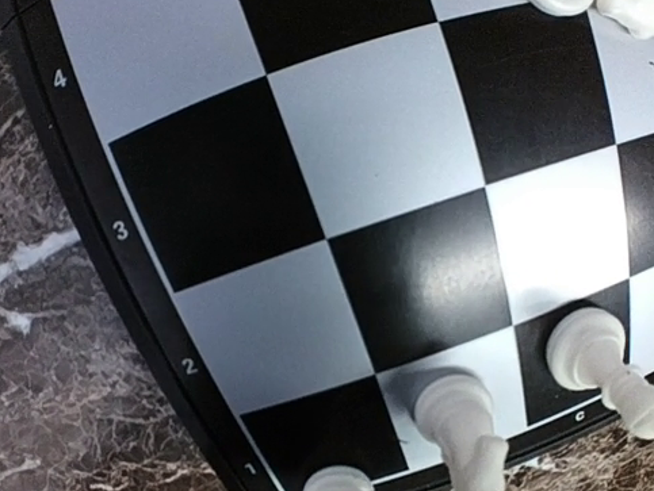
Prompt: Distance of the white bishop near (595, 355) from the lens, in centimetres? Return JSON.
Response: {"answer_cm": 9}

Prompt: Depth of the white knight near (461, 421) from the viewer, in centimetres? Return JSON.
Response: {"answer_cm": 9}

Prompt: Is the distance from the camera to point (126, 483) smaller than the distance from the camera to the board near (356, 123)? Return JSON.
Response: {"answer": false}

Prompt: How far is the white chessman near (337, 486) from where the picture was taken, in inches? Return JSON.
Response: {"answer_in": 4}

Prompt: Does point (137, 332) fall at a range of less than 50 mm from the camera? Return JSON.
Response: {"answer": false}

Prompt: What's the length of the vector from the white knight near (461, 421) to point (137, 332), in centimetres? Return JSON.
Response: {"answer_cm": 7}

